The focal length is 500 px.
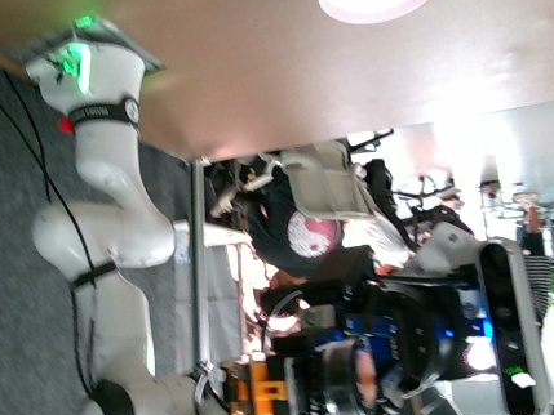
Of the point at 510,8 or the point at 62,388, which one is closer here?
the point at 510,8

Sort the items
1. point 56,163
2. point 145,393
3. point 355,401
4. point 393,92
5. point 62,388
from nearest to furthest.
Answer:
1. point 355,401
2. point 145,393
3. point 62,388
4. point 56,163
5. point 393,92

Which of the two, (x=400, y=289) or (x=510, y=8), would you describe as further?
(x=510, y=8)

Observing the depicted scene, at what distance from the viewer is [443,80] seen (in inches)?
46.59

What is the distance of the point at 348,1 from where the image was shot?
841 millimetres

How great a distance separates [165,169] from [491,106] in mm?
968

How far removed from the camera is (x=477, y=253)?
33.1 cm

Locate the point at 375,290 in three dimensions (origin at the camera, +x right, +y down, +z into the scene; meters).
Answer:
(0.065, 0.056, 0.332)

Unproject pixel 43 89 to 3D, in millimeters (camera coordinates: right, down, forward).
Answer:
(-438, -221, 926)

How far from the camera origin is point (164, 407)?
564 mm

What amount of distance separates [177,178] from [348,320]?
1.429m

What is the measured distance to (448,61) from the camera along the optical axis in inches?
43.04

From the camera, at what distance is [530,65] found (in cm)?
113.8

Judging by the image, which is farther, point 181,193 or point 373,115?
point 181,193

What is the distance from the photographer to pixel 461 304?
329mm

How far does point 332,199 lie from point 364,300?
1.969m

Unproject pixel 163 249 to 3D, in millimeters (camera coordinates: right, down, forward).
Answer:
(-214, 79, 927)

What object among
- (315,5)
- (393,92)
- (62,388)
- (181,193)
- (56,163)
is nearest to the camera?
(315,5)

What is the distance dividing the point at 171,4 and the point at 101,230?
382 millimetres

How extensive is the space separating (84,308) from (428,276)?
1.649 feet

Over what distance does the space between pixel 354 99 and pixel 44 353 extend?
0.920 metres

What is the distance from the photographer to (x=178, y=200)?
167.5 cm

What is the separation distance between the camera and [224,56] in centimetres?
99.5
